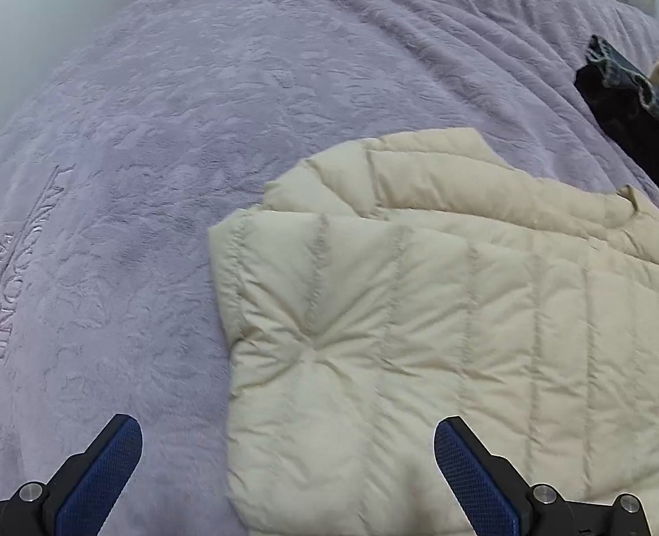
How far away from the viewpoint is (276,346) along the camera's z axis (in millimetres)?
159

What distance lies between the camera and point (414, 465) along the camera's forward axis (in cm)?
13.5

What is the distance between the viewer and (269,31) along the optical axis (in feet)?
1.34

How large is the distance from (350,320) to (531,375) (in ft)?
0.32

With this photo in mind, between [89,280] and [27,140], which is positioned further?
[27,140]

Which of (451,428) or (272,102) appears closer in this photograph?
(451,428)

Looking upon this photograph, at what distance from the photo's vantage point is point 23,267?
0.693ft

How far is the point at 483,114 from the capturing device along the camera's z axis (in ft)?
0.99

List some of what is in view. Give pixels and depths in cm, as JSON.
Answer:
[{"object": "cream quilted jacket", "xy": [453, 326], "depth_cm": 16.4}]

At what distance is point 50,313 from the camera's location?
191 mm

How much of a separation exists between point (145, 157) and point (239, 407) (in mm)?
233

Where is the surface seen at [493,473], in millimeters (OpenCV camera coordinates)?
(44, 50, 71)

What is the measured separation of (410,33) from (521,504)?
20.23 inches

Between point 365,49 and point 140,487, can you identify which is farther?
point 365,49

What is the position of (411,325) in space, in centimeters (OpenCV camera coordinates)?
(4.0, 2.7, 16.5)

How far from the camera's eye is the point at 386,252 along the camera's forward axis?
174mm

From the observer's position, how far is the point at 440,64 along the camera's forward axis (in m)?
0.35

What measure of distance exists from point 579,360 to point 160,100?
421 mm
